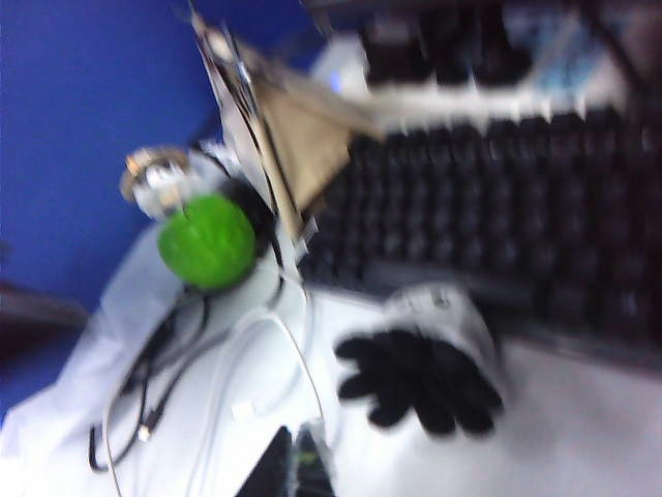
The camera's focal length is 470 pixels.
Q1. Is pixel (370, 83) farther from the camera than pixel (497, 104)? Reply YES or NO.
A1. YES

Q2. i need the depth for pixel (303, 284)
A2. 364 mm

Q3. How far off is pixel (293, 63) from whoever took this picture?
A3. 592 mm

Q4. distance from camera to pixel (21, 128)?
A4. 440 mm

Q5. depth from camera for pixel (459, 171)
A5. 295 mm

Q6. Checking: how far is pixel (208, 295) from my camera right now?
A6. 450 mm

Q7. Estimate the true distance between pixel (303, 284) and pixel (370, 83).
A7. 193 mm

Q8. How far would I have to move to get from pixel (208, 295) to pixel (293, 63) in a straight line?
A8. 318 mm

